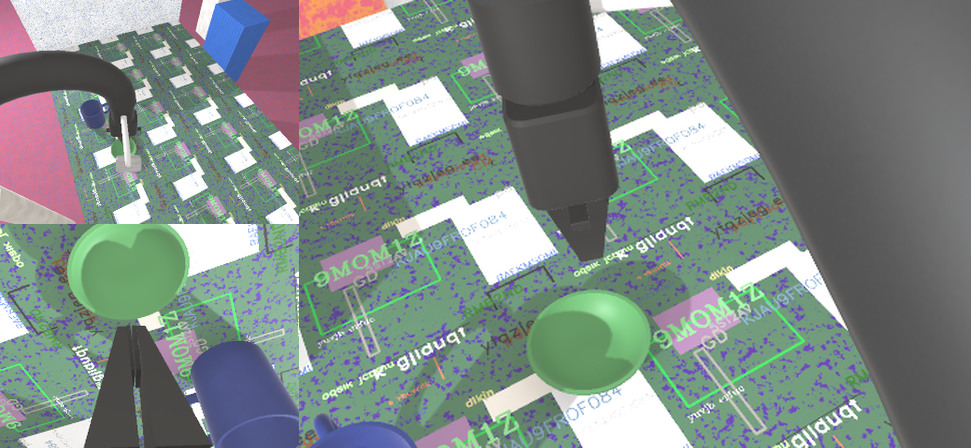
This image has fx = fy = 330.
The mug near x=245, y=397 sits 29 centimeters from the camera.
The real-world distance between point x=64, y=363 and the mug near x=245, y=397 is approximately 16 centimeters.
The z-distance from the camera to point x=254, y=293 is 30 centimeters.
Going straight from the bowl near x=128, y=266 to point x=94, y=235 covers 4 centimeters.
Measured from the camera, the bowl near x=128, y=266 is 25 centimeters away.
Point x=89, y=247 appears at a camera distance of 23 centimeters.
